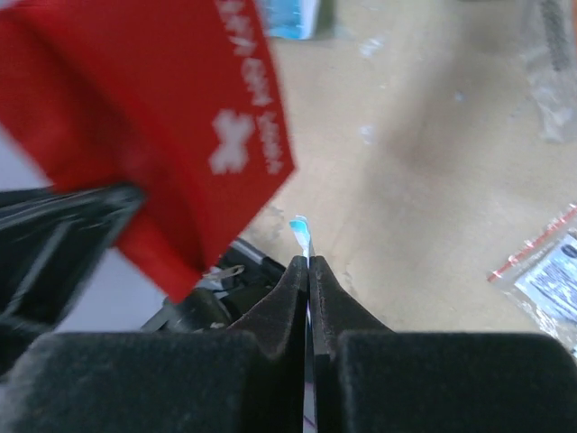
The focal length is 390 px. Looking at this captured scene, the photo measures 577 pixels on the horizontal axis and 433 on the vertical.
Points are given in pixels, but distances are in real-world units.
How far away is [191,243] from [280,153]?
0.076 metres

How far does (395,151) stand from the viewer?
322mm

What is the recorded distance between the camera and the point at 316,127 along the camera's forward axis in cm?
37.8

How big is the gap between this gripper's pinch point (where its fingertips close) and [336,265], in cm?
25.9

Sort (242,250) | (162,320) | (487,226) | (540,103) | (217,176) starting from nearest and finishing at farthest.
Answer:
1. (217,176)
2. (540,103)
3. (487,226)
4. (162,320)
5. (242,250)

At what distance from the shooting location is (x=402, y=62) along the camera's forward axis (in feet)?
0.982

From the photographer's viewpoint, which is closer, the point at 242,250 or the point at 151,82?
the point at 151,82

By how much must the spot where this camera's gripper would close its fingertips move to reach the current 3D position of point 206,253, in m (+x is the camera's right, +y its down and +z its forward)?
(-0.055, 0.004, 0.082)

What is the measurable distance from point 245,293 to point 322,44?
0.272m

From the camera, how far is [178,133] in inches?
6.97

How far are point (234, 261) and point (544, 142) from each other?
1.242 ft

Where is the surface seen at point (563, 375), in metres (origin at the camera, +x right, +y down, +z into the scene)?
(0.023, 0.013, 0.031)

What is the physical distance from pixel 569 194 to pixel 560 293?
0.221ft

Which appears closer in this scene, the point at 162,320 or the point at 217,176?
the point at 217,176

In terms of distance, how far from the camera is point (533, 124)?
0.800 feet

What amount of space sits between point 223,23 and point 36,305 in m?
0.160

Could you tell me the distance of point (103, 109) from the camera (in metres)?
0.173

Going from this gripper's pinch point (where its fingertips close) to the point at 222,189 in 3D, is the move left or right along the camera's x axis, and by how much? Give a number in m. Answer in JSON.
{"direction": "left", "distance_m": 0.043}

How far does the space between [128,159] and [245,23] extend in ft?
0.281

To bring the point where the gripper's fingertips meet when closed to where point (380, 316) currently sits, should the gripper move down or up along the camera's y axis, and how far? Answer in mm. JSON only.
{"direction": "down", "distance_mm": 80}

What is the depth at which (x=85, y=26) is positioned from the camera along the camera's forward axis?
146 millimetres

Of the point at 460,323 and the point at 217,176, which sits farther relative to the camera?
the point at 460,323

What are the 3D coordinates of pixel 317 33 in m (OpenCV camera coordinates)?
(0.027, -0.163, 0.350)

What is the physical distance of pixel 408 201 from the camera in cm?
32.3

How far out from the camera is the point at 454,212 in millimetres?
296

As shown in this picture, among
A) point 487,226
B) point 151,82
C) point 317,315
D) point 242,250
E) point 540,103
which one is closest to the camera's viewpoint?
point 317,315

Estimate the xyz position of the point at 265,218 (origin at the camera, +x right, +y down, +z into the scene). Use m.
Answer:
(-0.027, 0.003, 0.469)
